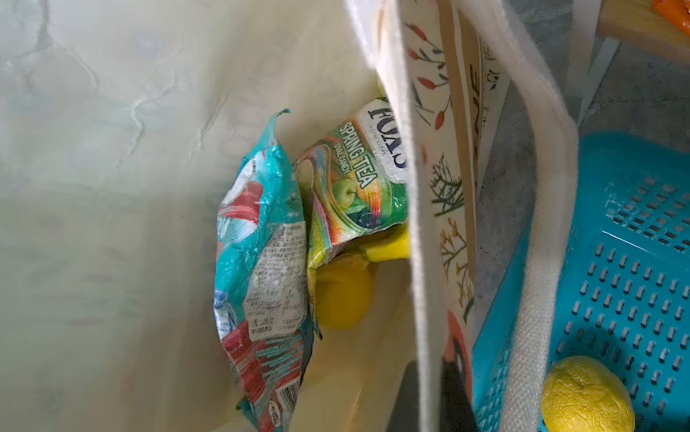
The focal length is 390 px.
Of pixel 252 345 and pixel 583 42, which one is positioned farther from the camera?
pixel 252 345

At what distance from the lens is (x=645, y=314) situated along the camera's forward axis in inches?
10.05

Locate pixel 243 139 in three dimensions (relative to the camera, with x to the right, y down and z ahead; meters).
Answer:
(-0.067, -0.051, 0.285)

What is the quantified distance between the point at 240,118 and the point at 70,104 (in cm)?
8.5

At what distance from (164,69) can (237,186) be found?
7.9cm

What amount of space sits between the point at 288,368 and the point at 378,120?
0.460 ft

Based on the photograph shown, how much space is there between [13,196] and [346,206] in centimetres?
16.2

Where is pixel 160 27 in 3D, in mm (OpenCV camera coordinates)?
(-94, -94, 220)

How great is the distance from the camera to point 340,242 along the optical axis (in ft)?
0.800

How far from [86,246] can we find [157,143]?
0.064 meters

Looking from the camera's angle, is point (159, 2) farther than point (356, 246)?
No

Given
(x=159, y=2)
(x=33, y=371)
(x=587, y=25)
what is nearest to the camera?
(x=587, y=25)

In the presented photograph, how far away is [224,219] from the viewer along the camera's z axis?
221 mm

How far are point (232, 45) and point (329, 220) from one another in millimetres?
116

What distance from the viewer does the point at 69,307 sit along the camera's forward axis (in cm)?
25.0

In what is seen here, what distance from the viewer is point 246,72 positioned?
262mm

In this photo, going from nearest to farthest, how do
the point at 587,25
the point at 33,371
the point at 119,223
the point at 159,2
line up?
the point at 587,25
the point at 159,2
the point at 33,371
the point at 119,223

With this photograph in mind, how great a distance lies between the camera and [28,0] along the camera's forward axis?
0.613ft

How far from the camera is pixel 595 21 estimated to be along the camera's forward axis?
5.78 inches

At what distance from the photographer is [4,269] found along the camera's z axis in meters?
0.233

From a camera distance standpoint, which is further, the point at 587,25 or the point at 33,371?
the point at 33,371

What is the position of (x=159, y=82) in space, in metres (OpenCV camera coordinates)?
(-0.102, -0.073, 0.242)

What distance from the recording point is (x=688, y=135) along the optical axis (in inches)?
9.81
